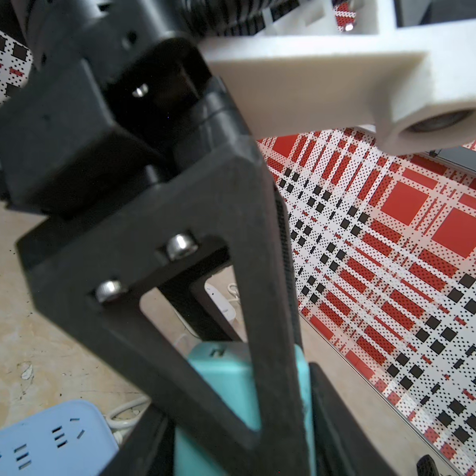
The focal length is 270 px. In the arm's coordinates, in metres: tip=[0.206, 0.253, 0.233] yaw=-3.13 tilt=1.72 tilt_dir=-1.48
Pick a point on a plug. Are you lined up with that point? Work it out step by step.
Plug: pixel (222, 387)
Going straight down, the gripper lands at: (237, 384)
Error right in the picture ≈ -0.009 m
Error up in the picture ≈ -0.015 m
Picture right, in the arm's axes = (cos(yaw), sin(yaw)) = (cos(-3.13), sin(-3.13)) = (-1.000, -0.012)
Picture up, in the arm's axes = (-sin(yaw), cos(yaw)) = (0.012, -1.000)
Move = error right · picture right + error up · picture up = -0.009 · (-1.000, -0.012) + (-0.015) · (0.012, -1.000) = (0.009, 0.015) m
Target = tip + move = (0.206, 0.253) + (0.009, 0.015) = (0.215, 0.268) m
Distance to move = √(0.009² + 0.015²) = 0.017 m
Lined up (within 0.02 m)? 0.017 < 0.02, so yes
